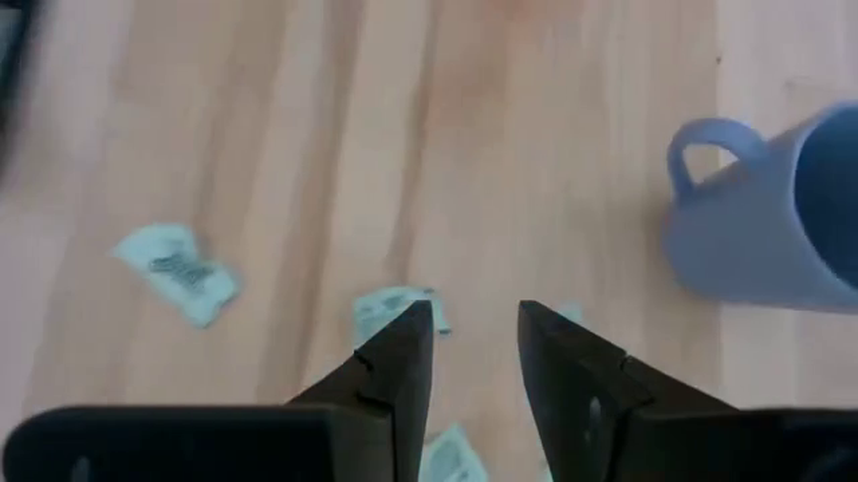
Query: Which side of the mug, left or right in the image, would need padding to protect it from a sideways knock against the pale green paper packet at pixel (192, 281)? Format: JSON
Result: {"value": "left"}
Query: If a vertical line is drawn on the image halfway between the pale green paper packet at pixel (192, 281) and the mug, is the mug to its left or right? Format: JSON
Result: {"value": "right"}
